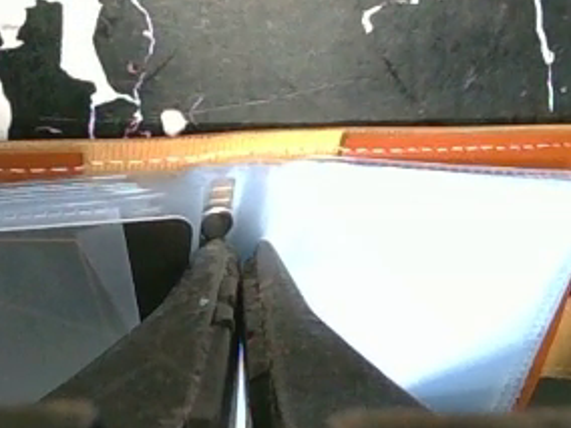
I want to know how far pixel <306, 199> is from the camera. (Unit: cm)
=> 14.8 cm.
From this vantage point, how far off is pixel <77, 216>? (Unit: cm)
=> 13.6 cm.
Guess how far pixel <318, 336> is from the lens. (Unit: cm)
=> 9.9 cm.
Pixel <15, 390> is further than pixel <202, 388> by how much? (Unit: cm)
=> 6.4 cm.
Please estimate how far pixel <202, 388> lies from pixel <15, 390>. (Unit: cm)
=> 7.6 cm.
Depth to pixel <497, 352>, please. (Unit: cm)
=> 18.0 cm.
